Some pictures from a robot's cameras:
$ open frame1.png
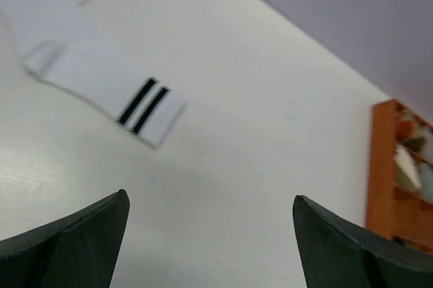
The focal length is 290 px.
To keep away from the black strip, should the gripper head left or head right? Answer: right
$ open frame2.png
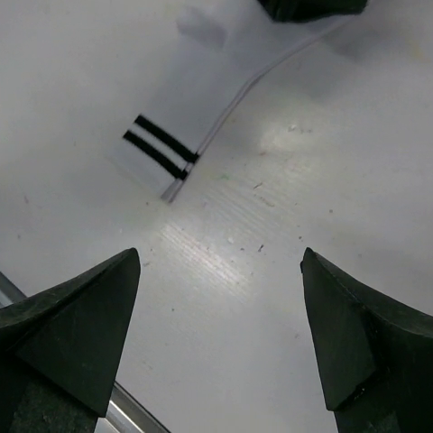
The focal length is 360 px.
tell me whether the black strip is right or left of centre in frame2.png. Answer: left
